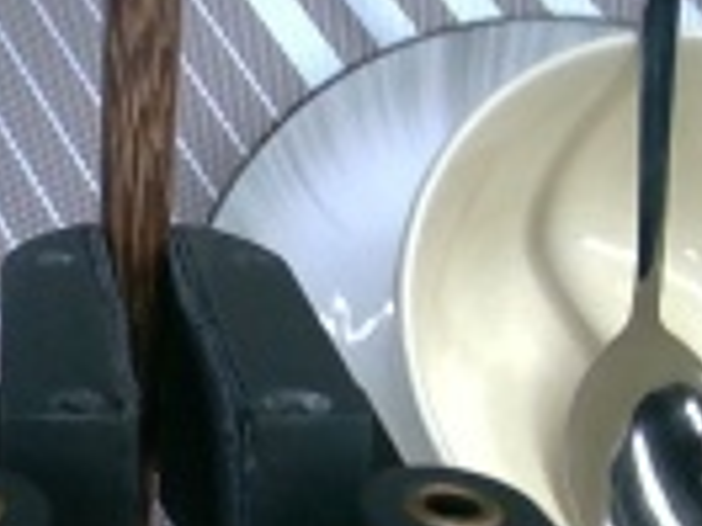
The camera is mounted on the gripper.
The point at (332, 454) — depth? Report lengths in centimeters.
Roughly 7.6 centimeters

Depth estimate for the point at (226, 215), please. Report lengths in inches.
Roughly 10.3 inches

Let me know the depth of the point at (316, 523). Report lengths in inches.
Roughly 3.0 inches

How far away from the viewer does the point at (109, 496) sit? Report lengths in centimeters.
Roughly 7.5 centimeters

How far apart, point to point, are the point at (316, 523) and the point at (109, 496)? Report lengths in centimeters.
Roughly 1.3 centimeters

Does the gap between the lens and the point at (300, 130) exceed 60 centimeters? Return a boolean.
False

